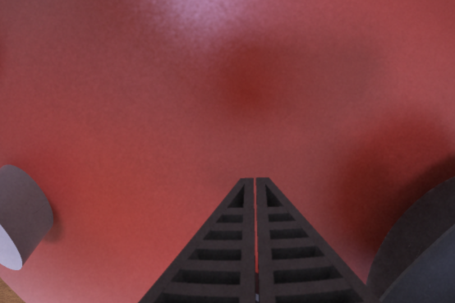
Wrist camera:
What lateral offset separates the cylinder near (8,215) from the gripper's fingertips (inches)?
left: 5.1
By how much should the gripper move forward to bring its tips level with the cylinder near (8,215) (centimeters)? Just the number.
0.6
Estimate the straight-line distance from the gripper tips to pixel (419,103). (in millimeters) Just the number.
92
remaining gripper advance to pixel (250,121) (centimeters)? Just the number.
4.1
